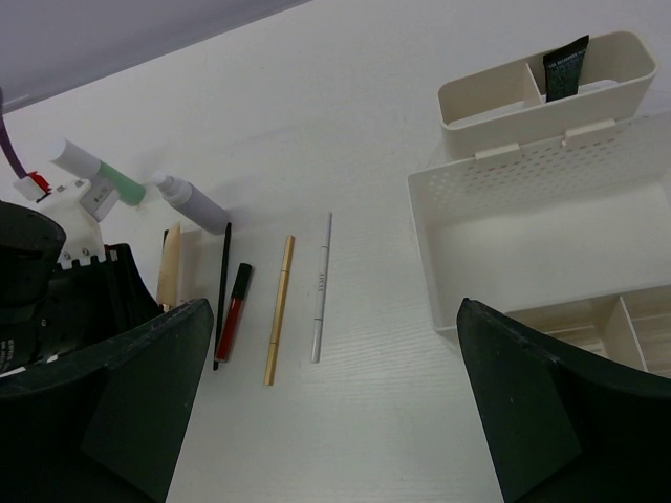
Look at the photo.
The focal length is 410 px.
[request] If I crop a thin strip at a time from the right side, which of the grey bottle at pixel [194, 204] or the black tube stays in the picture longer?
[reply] the grey bottle
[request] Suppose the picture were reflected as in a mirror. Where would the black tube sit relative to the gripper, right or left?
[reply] left
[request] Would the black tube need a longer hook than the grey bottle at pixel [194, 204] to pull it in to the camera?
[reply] no
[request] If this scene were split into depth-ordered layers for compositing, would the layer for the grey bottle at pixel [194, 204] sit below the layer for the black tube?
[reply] yes
